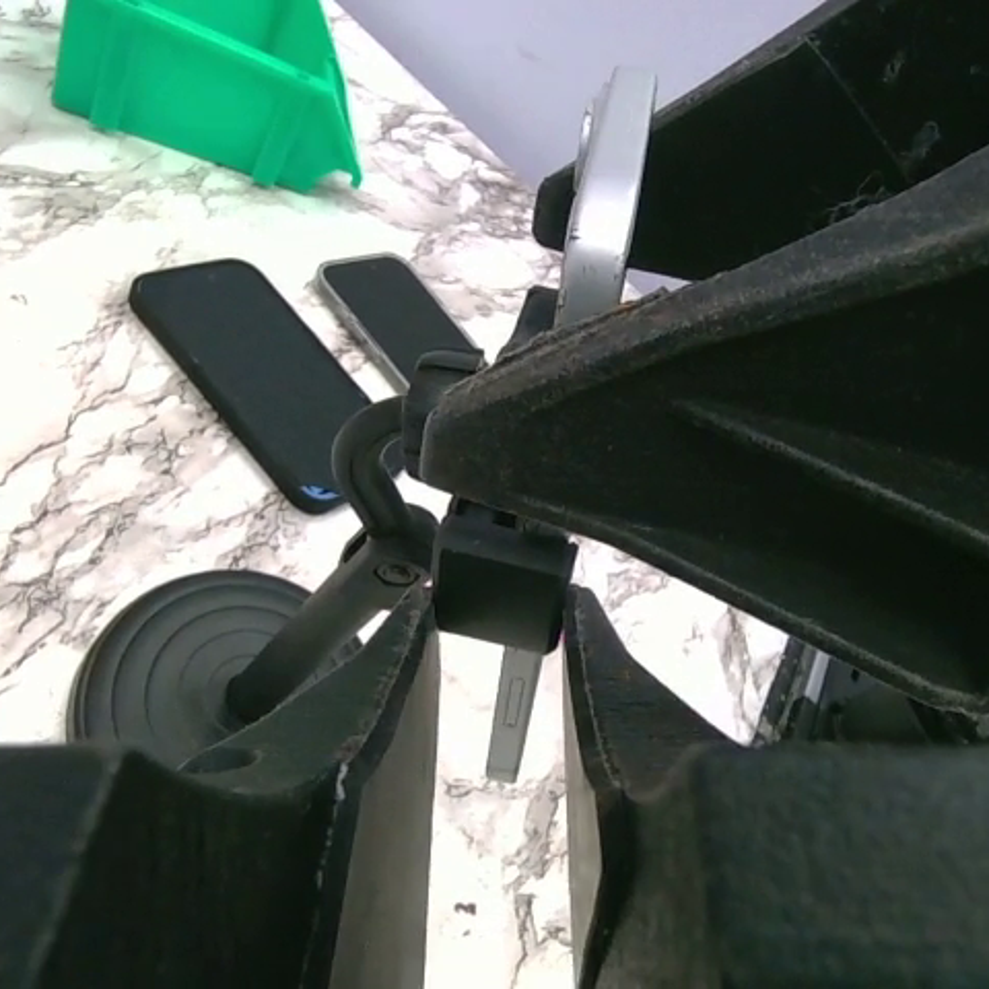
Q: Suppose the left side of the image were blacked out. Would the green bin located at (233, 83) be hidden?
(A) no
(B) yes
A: B
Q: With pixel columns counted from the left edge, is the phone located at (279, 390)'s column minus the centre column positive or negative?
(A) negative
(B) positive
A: A
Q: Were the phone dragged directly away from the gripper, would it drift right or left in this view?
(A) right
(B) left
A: B
